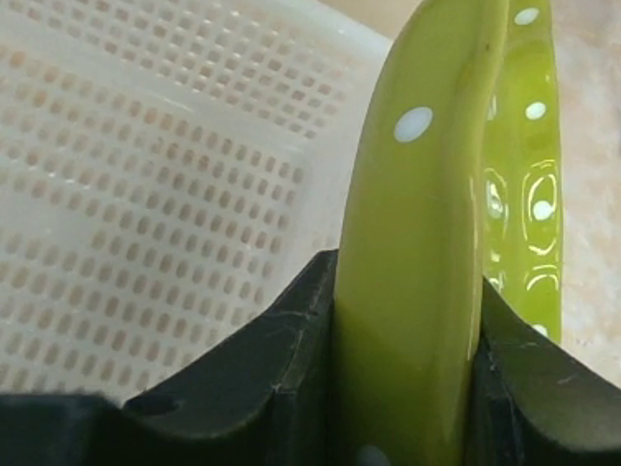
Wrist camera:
Is point (84, 35) less than 700 mm away from where the picture was taken? Answer: Yes.
distance from camera to point (338, 285)? In mm, please. Answer: 108 mm.
Estimate the depth separation of point (89, 274) relative to point (284, 445). In mm, please. Answer: 331 mm.
